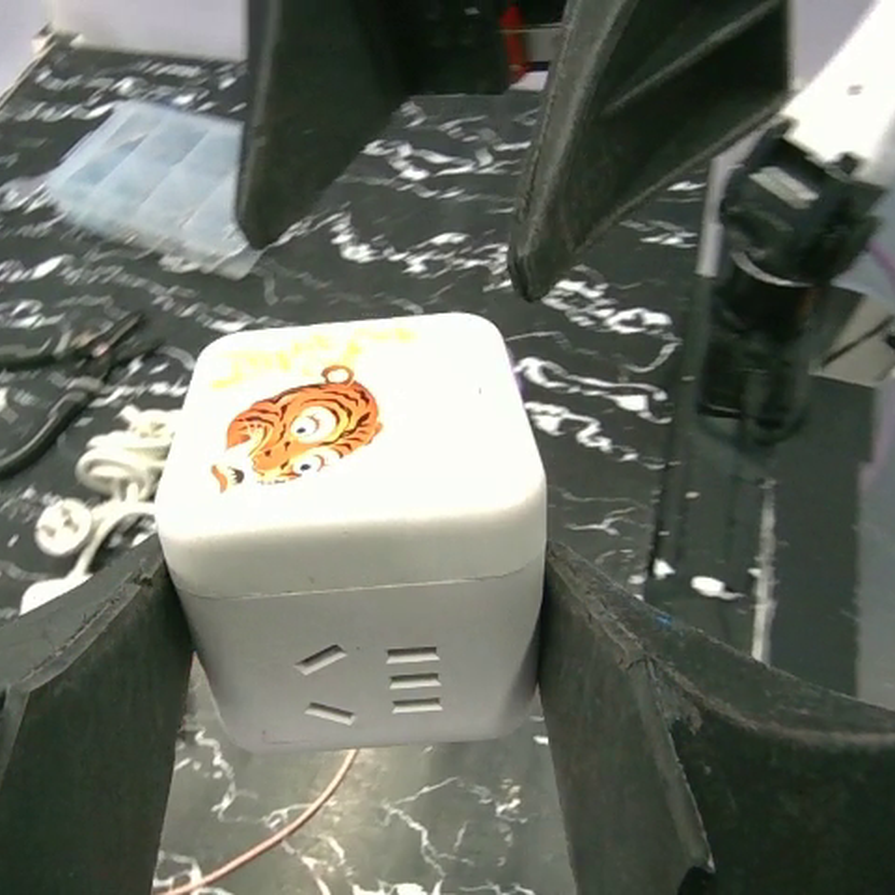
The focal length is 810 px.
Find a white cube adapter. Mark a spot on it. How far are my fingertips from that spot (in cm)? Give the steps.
Where the fingertips would meet: at (363, 551), depth ≈ 14.9 cm
White cube adapter: at (349, 502), depth ≈ 10.8 cm
Ahead = object depth − fingertip depth = 10.8 − 14.9 = -4.1 cm
Right of the fingertips ≈ -0.1 cm
Down from the fingertips ≈ -1.1 cm
Straight-line distance = √(ahead² + right² + down²) = √((-4.1)² + (-0.1)² + (-1.1)²) = 4.2 cm
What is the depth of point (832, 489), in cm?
51.9
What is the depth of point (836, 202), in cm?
45.8
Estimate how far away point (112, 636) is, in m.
0.099
